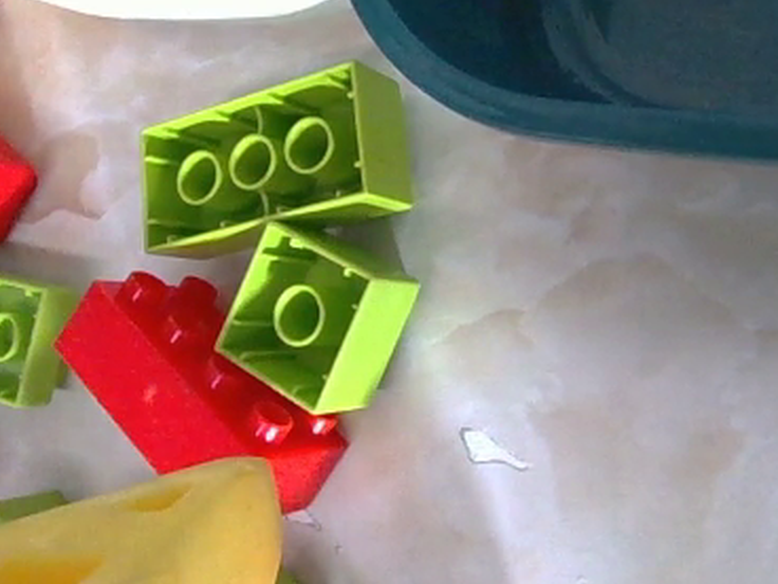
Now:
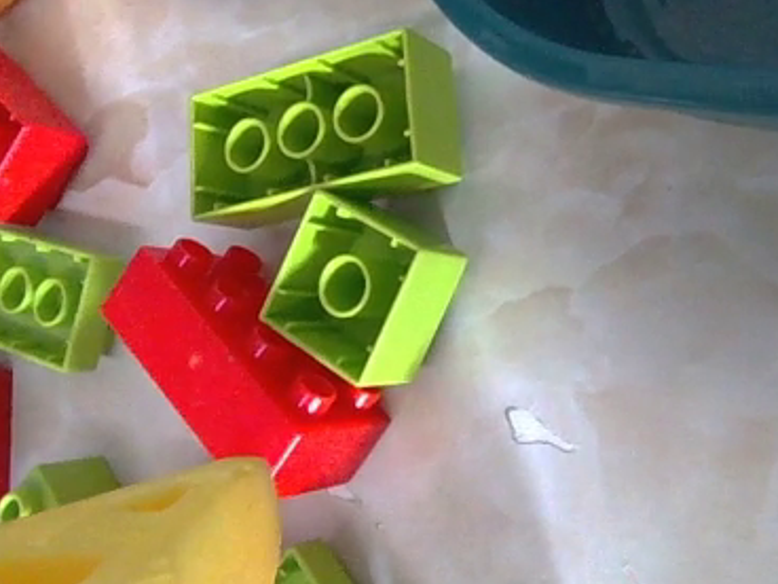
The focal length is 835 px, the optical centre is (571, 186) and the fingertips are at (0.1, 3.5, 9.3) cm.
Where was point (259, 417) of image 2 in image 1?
[217, 447]
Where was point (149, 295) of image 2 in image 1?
[103, 329]
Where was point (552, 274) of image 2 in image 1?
[504, 297]
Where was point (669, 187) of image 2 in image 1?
[613, 211]
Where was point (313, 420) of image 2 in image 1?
[271, 447]
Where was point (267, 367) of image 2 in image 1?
[223, 397]
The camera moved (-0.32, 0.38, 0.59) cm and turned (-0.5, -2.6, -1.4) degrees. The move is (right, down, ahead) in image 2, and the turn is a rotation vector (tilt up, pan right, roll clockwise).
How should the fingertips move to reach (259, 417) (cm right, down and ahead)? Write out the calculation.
In image 1: (217, 447)
Lens distortion: small
Without the rotation = (217, 447) rotated by (0.5, 2.6, 1.4) degrees = (256, 426)
Shift in y = 426 - 417 = 9 px, too small to triangulate
Depth: about 16.7 cm
Right of the camera = (x - centre x) * depth / focal length = (259 - 571) * 16.7 / 835 = -6.2 cm
Down from the camera = (y - centre y) * depth / focal length = (417 - 186) * 16.7 / 835 = 4.6 cm
From the fingertips = (right, down, depth) - fingertips = (-6.2, 4.6, 16.7) - (0.1, 3.5, 9.3) = (-6.3, 1.1, 7.4) cm
Between the fingers? no
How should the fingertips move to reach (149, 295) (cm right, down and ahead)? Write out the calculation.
In image 1: (103, 329)
Lens distortion: small, but the point shifts too little to triangulate reliably
Depth: about 18.5 cm
Right of the camera = (x - centre x) * depth / focal length = (149 - 571) * 18.5 / 835 = -9.3 cm
Down from the camera = (y - centre y) * depth / focal length = (295 - 186) * 18.5 / 835 = 2.4 cm
From the fingertips = (right, down, depth) - fingertips = (-9.3, 2.4, 18.5) - (0.1, 3.5, 9.3) = (-9.4, -1.1, 9.2) cm
Between the fingers? no
